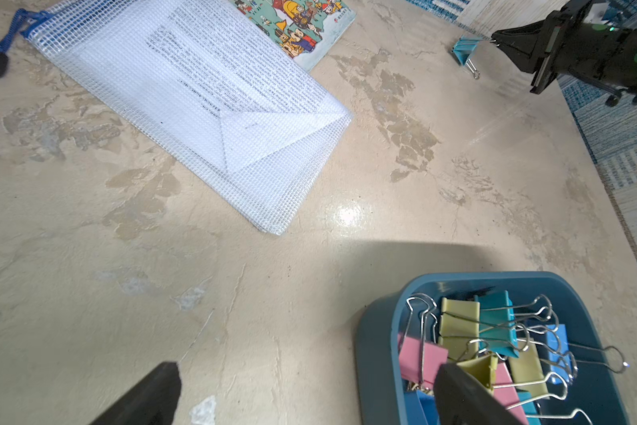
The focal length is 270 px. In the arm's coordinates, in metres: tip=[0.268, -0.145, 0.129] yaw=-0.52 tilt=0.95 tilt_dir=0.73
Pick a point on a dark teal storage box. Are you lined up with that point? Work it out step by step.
Dark teal storage box: pixel (593, 394)
Spot straight below the gripper: (248, 362)
Gap right in the picture ≈ 0.319 m
Gap up in the picture ≈ -0.030 m
Picture right, in the arm's axes = (cos(yaw), sin(yaw)) = (cos(-0.52), sin(-0.52)) = (0.868, -0.497)
Picture up, in the arm's axes = (-sin(yaw), cos(yaw)) = (0.497, 0.868)
Move = gap right × picture right + gap up × picture up = 0.319 × (0.868, -0.497) + (-0.030) × (0.497, 0.868) = (0.262, -0.185) m
Goal = tip + move = (0.268, -0.145) + (0.262, -0.185) = (0.530, -0.330) m
Distance to move = √(0.262² + (-0.185)²) = 0.321 m
Lined up (within 0.02 m)? 0.321 ≥ 0.02, so no
